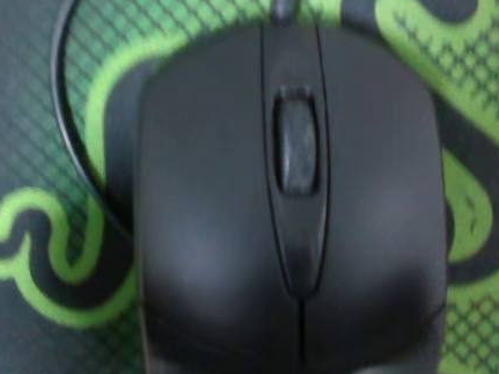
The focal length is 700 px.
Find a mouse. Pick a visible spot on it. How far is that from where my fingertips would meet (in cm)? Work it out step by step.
Where the fingertips would meet: pixel (222, 332), depth ~ 12.4 cm
Mouse: pixel (291, 218), depth ~ 12.2 cm
Forward = object depth - fingertip depth = 12.2 - 12.4 = -0.2 cm
Right of the fingertips ~ 1.2 cm
Down from the fingertips ~ -2.0 cm
Distance = sqrt(forward**2 + right**2 + down**2) = sqrt((-0.2)**2 + 1.2**2 + (-2.0)**2) = 2.3 cm
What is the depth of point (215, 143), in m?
0.13
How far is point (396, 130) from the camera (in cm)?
13.0
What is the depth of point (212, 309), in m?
0.12
